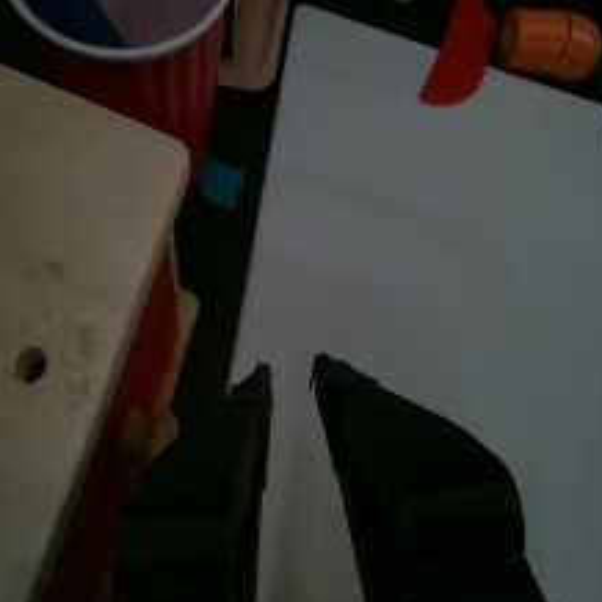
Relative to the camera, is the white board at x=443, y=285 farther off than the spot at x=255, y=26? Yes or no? no
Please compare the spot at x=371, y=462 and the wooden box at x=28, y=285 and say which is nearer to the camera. the spot at x=371, y=462
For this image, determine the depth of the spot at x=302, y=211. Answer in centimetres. 27.2 centimetres
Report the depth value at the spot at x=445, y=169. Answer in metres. 0.304 metres
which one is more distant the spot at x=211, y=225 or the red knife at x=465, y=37 the red knife at x=465, y=37
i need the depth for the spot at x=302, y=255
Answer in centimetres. 26.2 centimetres
